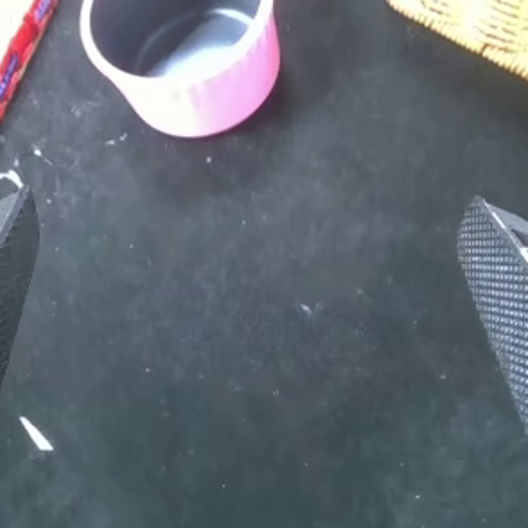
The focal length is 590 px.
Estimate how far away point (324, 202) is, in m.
0.267
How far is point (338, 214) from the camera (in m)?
0.264
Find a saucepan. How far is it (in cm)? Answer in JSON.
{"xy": [178, 24], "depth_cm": 31.3}
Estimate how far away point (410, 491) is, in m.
0.224
